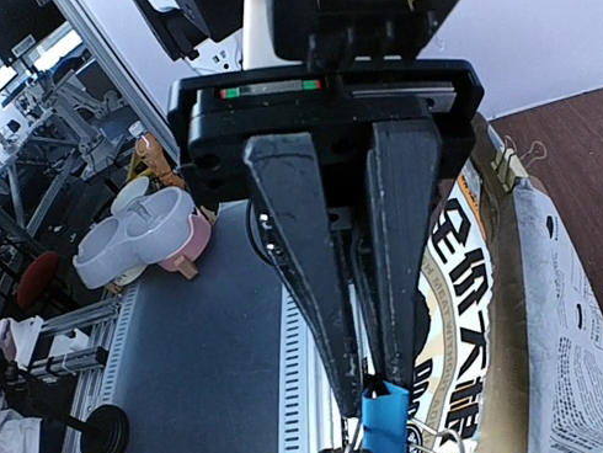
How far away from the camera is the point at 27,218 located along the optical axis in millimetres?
3290

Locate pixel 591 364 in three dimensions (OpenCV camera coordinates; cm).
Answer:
(19.6, 9.4, 22.6)

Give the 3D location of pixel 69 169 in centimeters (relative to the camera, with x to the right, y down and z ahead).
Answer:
(-230.4, -57.6, 369.7)

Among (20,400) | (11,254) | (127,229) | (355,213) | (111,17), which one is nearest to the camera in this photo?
(355,213)

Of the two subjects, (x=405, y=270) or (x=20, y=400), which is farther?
(x=20, y=400)

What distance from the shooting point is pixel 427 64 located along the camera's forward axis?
126 millimetres

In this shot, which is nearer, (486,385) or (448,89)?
(448,89)

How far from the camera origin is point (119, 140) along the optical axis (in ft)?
4.301

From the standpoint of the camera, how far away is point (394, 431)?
0.099 metres

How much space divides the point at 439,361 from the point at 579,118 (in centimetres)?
52.5

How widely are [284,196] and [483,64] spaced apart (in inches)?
26.27

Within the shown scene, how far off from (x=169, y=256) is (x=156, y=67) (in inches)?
12.81

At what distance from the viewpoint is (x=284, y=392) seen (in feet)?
1.621

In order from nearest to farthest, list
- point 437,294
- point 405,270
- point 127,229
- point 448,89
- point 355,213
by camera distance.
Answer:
point 405,270 → point 448,89 → point 355,213 → point 437,294 → point 127,229

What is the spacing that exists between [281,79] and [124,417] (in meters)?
0.629

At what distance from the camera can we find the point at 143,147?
78.4 cm

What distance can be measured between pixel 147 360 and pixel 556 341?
633 millimetres

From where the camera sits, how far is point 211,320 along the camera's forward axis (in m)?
0.633

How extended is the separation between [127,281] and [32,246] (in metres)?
2.776

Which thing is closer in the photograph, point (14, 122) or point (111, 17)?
point (111, 17)

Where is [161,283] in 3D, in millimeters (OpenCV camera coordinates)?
(-265, 106, 758)

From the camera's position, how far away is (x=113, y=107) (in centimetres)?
121.6

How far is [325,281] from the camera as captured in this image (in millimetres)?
106
